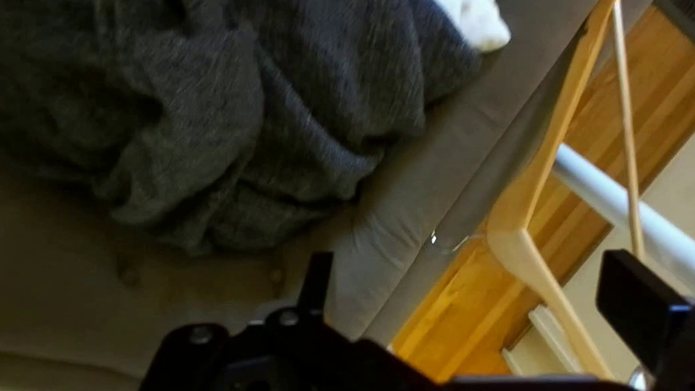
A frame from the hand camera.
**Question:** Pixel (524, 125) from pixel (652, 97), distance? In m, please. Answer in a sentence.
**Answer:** It's about 1.110 metres.

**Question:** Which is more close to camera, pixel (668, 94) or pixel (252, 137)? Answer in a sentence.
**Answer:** Pixel (252, 137) is closest.

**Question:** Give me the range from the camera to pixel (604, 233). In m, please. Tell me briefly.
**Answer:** About 1.547 metres.

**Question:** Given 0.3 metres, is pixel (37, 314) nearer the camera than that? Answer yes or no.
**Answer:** no

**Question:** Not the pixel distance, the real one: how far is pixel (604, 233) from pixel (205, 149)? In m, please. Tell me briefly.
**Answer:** 1.499 metres or so.

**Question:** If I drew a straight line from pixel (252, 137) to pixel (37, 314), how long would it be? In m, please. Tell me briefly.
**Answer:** Somewhere around 0.308 metres.

